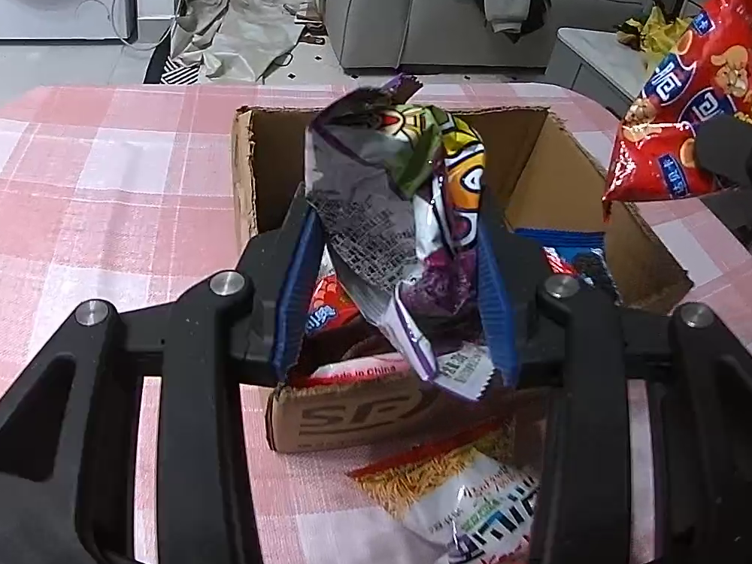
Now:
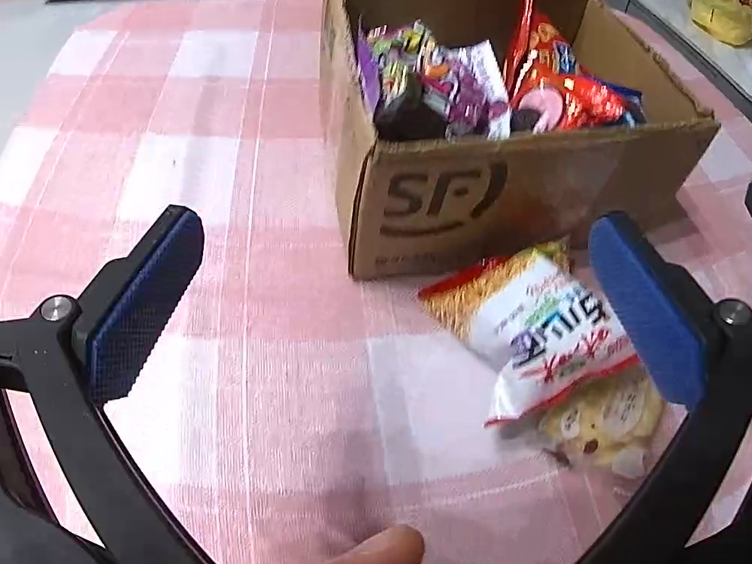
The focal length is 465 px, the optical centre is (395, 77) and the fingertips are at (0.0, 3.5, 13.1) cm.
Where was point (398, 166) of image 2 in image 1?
[309, 404]
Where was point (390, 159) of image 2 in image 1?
[300, 400]
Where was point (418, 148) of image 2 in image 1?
[332, 389]
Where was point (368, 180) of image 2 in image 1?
[276, 410]
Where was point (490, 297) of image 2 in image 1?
[425, 494]
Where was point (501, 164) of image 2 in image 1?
[432, 389]
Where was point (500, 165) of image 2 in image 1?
[431, 390]
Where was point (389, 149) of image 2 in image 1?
[297, 394]
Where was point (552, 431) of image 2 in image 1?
out of view
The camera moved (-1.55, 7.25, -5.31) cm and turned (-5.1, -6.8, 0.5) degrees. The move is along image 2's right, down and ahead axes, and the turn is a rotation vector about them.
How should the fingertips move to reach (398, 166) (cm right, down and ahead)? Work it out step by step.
In image 1: (309, 404)
Lens distortion: too large to triangulate
Estimated depth ≈ 23.0 cm
Right of the camera = (x - centre x) × depth / focal length = (398 - 395) × 23.0 / 465 = 0.1 cm
Down from the camera = (y - centre y) × depth / focal length = (166 - 77) × 23.0 / 465 = 4.4 cm
From the fingertips = (right, down, depth) - fingertips = (0.1, 4.4, 23.0) - (0.0, 3.5, 13.1) = (0.1, 0.9, 9.9) cm
Would closing now pinch that exact spot? no
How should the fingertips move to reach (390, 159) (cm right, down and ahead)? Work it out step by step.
In image 1: (300, 400)
Lens distortion: too large to triangulate
Estimated depth ≈ 22.6 cm
Right of the camera = (x - centre x) × depth / focal length = (390 - 395) × 22.6 / 465 = -0.2 cm
Down from the camera = (y - centre y) × depth / focal length = (159 - 77) × 22.6 / 465 = 4.0 cm
From the fingertips = (right, down, depth) - fingertips = (-0.2, 4.0, 22.6) - (0.0, 3.5, 13.1) = (-0.2, 0.5, 9.5) cm
Would closing now pinch that exact spot? no
